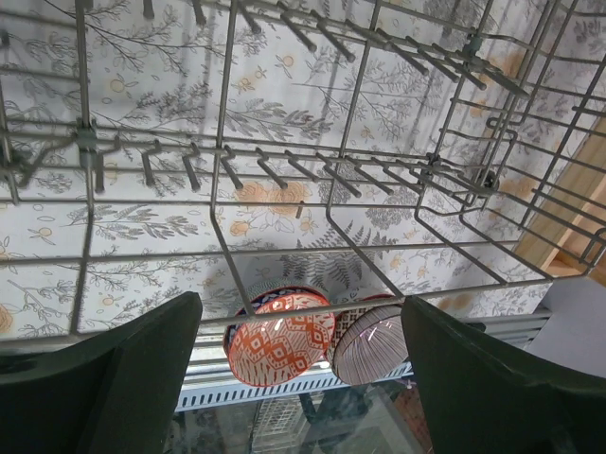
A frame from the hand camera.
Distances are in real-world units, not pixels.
The spot at (195,319) and the spot at (299,279) sit about 0.29 m from each other.
Between the spot at (156,15) and the spot at (135,160), the one closer to the camera is the spot at (156,15).
In terms of distance to the camera, between the spot at (442,186) and the spot at (195,319) the larger belongs to the spot at (442,186).
In the real scene, the spot at (135,160) and the spot at (442,186) are separated by 0.32 m, point to point.
The distance between the lens and the spot at (89,268) is 0.34 m.
Measured in 3D, the distance from the spot at (156,15) to the spot at (327,273) is 0.31 m.
The spot at (299,279) has a depth from the camera of 0.44 m.
